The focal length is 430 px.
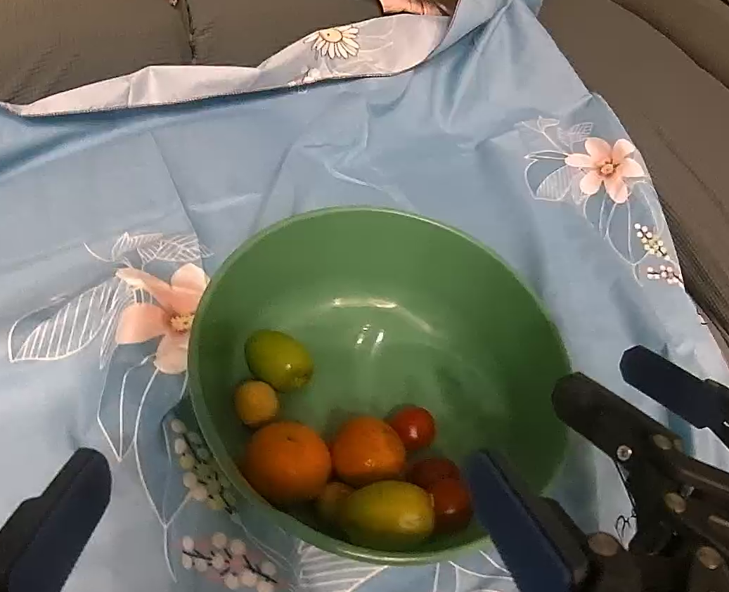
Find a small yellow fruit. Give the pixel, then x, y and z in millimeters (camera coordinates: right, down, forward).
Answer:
(256,402), at (-59, 59, 230)

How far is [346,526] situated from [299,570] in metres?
0.04

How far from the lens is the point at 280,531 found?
19.0 centimetres

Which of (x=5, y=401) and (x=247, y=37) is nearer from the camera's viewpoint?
(x=5, y=401)

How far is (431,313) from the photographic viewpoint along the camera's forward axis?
308 mm

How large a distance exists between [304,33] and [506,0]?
0.31 m

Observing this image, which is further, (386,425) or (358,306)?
(358,306)

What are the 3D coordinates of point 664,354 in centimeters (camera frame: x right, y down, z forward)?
(31.0, 5.0, 35.8)

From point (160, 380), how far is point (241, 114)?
0.37m

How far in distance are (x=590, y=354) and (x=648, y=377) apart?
8.47 inches

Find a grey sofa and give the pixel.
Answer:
[715,103]

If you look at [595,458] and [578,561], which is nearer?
[578,561]

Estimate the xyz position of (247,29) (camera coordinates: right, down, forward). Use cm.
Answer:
(-13.0, -33.7, 45.0)

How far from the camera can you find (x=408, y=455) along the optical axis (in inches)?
9.86

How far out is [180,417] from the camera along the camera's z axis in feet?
0.67

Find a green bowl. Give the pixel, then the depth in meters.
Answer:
[363, 250], 0.286 meters

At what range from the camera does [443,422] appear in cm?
27.3

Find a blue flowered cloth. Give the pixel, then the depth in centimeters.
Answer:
(11, 237), 28.5 centimeters

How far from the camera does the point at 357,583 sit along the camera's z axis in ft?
0.64

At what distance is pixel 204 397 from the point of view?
6.87 inches

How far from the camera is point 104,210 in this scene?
0.33 m
